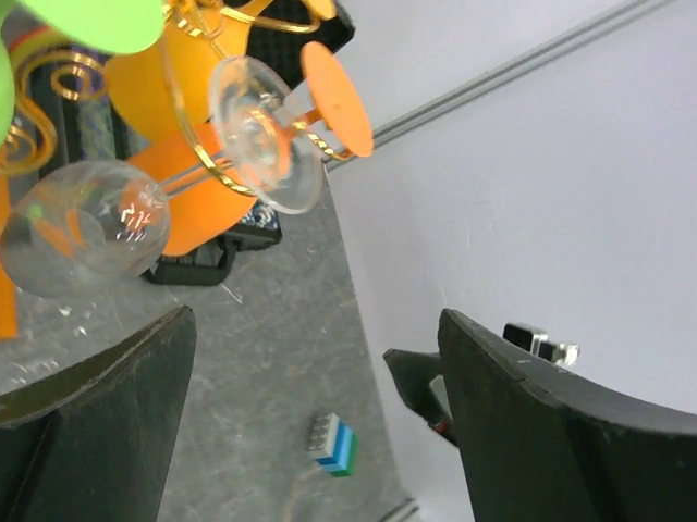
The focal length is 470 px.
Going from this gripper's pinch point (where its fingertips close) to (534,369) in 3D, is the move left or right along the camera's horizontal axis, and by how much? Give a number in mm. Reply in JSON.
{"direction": "right", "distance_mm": 48}

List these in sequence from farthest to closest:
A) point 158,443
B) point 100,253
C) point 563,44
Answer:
point 563,44 → point 100,253 → point 158,443

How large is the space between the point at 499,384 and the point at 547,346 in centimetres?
44.5

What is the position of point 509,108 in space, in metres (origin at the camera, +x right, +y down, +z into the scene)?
(0.300, -0.287, 0.899)

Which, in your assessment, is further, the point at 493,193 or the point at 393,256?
the point at 393,256

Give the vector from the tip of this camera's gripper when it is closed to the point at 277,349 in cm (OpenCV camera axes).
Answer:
(-9.7, 11.4, 55.0)

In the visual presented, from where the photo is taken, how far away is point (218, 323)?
2.007 feet

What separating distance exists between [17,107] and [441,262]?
763 mm

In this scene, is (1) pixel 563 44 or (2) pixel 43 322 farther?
(1) pixel 563 44

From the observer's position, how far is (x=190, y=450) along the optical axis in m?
0.51

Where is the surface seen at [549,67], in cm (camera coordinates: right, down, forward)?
(36.3, -35.1, 86.9)

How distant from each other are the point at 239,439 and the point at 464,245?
21.57 inches

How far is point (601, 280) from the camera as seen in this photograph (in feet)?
2.58

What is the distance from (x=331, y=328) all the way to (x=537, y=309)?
360 millimetres

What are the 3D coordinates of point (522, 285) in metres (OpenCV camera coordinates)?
(0.306, 0.044, 0.847)

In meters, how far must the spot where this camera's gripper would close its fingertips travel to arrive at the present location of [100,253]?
0.14

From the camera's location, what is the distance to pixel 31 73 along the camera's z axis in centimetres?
25.1

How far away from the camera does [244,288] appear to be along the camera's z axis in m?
0.68

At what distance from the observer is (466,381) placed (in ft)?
0.40

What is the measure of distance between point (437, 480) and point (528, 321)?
13.30 inches

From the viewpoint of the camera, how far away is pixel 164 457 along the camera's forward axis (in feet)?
0.40

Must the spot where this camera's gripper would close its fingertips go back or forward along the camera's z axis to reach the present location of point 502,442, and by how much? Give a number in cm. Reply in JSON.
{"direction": "back", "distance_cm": 4.8}

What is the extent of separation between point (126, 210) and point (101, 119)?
31.2cm

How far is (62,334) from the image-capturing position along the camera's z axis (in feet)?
1.42

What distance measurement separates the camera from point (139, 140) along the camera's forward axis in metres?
0.51

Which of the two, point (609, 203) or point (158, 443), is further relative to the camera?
point (609, 203)

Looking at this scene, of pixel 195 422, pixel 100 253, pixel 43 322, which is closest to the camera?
pixel 100 253
